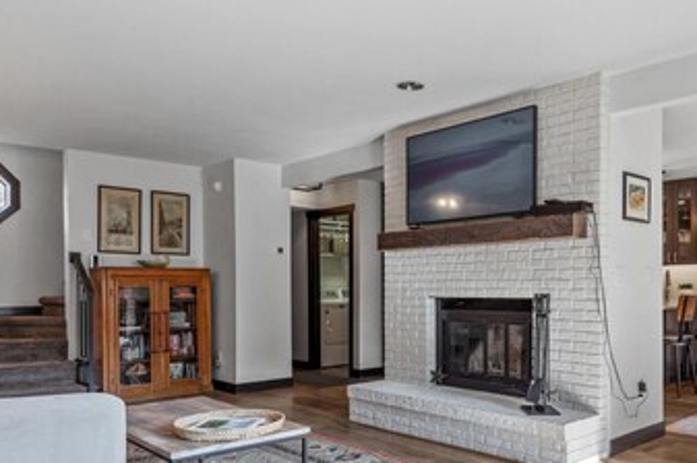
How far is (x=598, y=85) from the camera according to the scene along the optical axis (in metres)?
3.80

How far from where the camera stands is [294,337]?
27.4 ft

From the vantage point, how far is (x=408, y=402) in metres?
4.33

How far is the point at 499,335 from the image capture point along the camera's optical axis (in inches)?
171

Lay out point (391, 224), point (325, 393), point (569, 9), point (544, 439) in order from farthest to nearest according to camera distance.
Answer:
point (325, 393), point (391, 224), point (544, 439), point (569, 9)

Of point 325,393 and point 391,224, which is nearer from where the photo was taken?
point 391,224

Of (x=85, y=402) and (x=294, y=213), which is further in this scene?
(x=294, y=213)

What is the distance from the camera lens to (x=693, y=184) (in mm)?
7065

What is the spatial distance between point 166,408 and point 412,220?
7.81 ft

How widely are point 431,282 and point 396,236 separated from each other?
0.48 metres

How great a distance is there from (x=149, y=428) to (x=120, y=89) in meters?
2.44

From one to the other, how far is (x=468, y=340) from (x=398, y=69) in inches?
77.9

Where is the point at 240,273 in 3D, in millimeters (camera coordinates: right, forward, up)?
(-1050, 6614, -444)

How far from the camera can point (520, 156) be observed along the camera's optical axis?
4.20 metres

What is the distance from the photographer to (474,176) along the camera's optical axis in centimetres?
450

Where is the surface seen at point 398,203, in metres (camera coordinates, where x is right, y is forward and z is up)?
(0.42, 5.26, 0.22)

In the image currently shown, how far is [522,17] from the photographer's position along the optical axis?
3.09 meters

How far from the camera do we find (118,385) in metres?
6.10

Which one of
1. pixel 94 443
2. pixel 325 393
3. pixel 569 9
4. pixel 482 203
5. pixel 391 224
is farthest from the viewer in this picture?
pixel 325 393

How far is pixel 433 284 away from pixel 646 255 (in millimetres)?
1562

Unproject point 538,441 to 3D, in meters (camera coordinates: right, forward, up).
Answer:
(1.12, 3.55, -1.23)

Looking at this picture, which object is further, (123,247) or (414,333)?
(123,247)

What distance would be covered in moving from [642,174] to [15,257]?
5.65 meters
